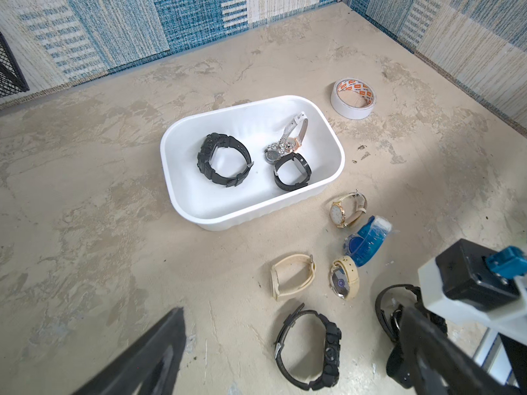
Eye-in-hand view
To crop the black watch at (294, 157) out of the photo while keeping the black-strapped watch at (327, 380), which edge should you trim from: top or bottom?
top

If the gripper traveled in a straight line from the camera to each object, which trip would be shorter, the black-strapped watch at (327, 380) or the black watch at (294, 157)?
the black-strapped watch

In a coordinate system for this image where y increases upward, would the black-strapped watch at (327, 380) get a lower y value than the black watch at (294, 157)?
yes

